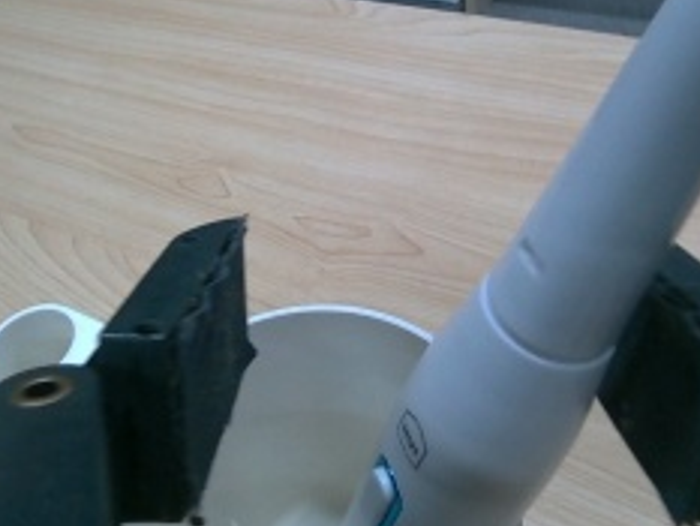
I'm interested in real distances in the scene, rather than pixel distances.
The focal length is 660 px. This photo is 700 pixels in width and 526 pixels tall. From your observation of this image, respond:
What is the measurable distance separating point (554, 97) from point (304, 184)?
13.6cm

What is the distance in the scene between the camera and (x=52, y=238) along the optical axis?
1.003 ft

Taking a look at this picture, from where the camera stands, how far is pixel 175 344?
7.2 centimetres

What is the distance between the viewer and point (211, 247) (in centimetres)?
9.1

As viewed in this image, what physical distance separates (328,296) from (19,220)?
0.539 ft

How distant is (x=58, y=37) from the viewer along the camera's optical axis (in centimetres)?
43.5

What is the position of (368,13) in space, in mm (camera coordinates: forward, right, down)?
(407, 12, -159)

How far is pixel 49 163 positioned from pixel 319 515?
0.820 feet

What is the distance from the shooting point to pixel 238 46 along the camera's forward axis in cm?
39.8

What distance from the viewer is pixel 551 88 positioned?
0.334m

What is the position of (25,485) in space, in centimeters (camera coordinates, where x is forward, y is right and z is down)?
(5.5, -2.7, 1.8)

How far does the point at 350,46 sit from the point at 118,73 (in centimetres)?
14.3

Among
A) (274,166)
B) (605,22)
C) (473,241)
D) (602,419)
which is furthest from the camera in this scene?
(605,22)

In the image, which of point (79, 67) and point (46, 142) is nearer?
point (46, 142)

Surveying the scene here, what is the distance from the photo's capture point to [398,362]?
145 mm

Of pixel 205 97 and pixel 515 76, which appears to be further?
pixel 205 97

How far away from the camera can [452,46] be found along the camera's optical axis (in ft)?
1.215
